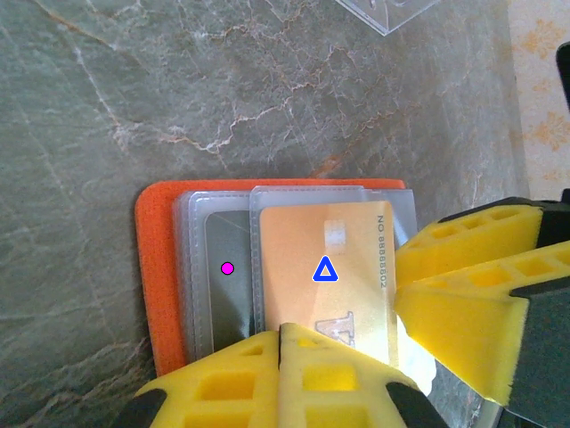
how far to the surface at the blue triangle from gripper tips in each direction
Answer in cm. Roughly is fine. Right 1 cm, then up 1 cm, then forward 2 cm.
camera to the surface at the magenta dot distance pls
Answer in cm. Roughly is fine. ~9 cm.
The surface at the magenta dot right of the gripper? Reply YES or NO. NO.
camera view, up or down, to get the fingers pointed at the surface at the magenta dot Up.
